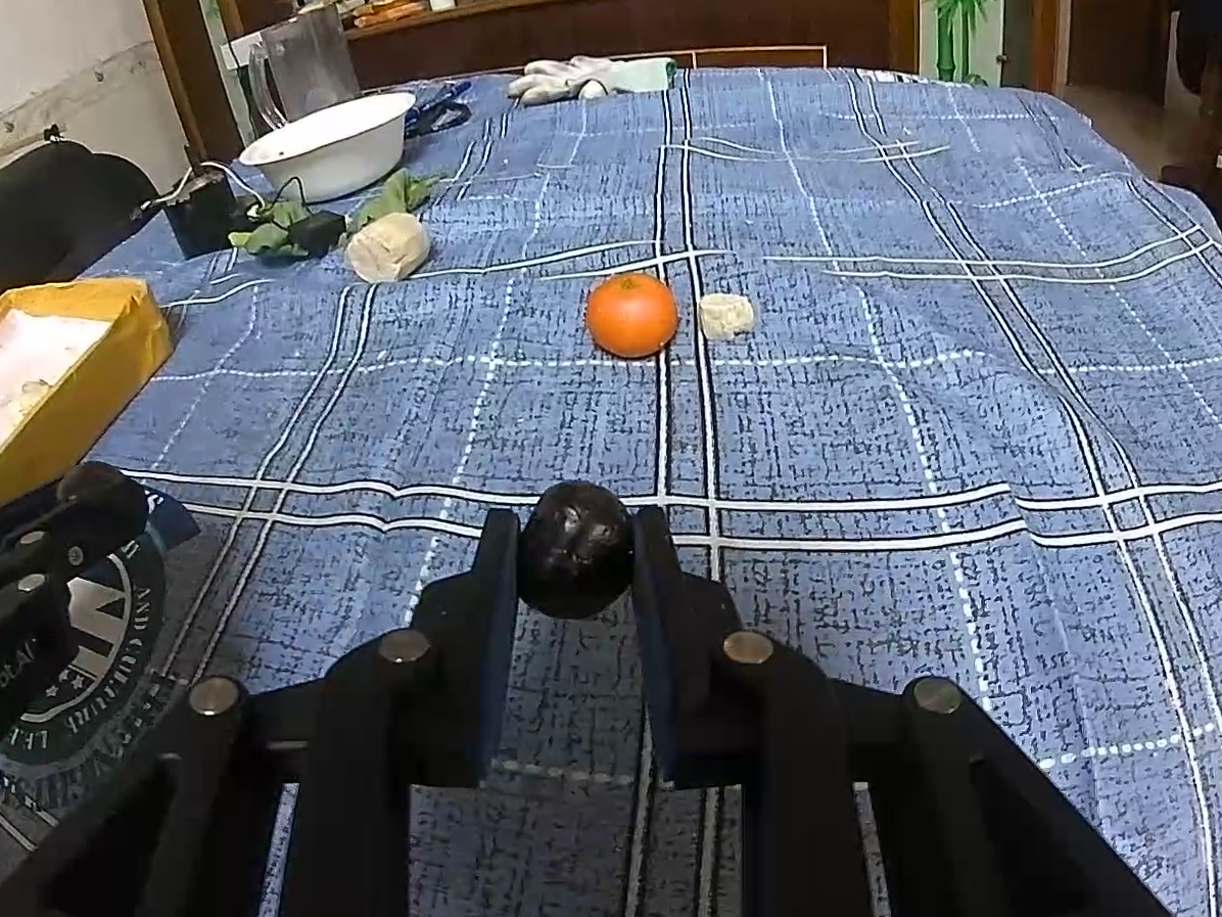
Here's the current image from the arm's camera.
Input: teleop here, will the orange fit between the pads at 6.9 centimetres open? Return a boolean.
Output: true
Input: which one closer to camera, the white bowl or the orange?
Output: the orange
